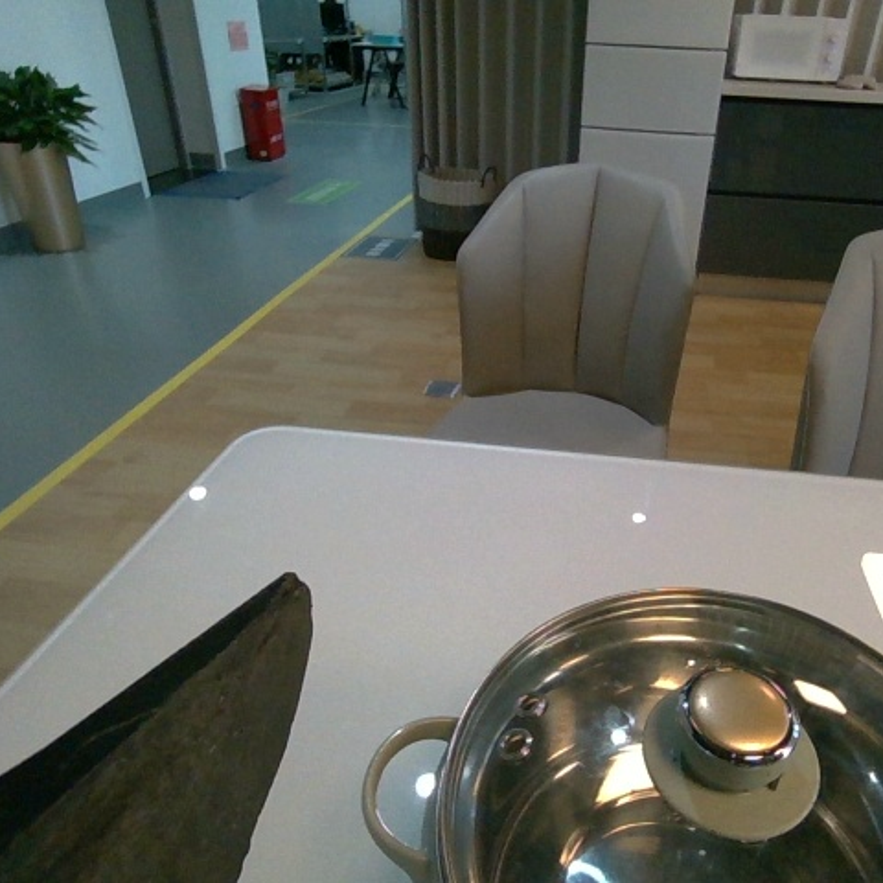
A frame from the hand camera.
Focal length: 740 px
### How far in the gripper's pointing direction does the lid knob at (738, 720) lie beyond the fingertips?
It's 11.0 centimetres.

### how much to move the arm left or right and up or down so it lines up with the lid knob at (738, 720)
6.5 centimetres right and 15.6 centimetres down.

